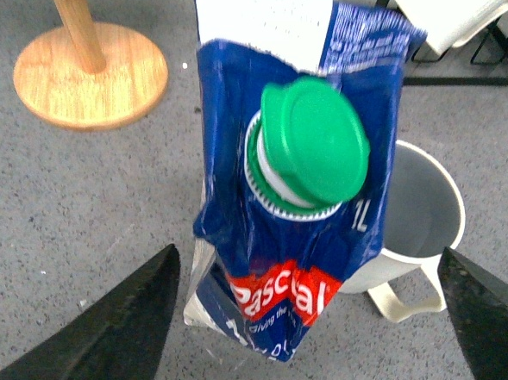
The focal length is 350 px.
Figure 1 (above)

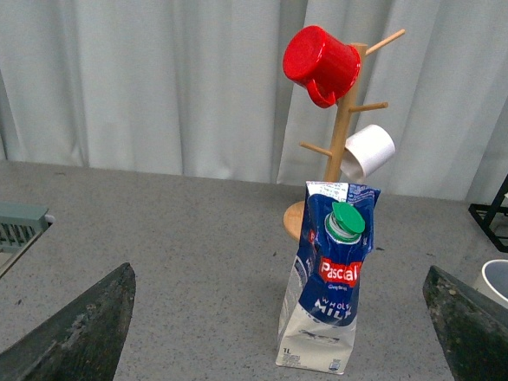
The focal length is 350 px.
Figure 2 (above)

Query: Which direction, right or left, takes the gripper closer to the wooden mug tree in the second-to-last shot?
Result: left
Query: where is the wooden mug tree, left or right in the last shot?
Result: right
